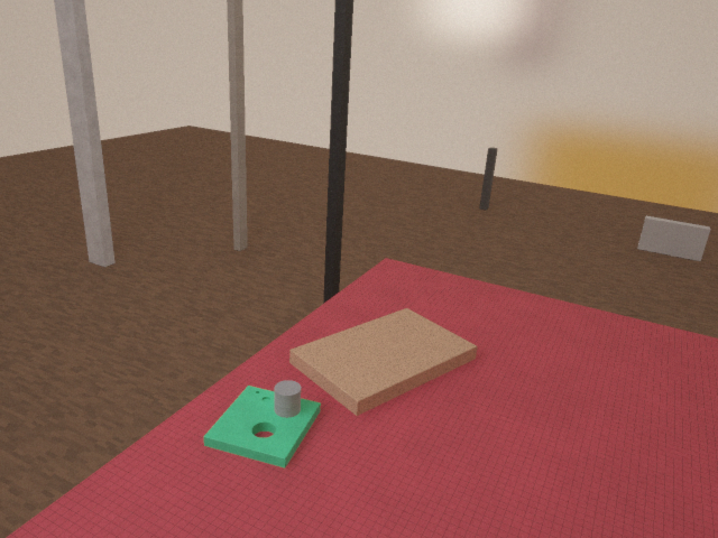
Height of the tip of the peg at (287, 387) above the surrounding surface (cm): 3.0 centimetres
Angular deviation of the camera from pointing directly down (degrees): 67 degrees
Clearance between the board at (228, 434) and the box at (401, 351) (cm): 2.8 centimetres
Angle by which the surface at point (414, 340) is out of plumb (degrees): 90 degrees
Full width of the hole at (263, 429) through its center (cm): 2.6 centimetres
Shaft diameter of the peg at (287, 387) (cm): 2.9 centimetres
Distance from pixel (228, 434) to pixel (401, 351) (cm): 25.9 centimetres
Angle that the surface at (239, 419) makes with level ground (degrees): 0 degrees
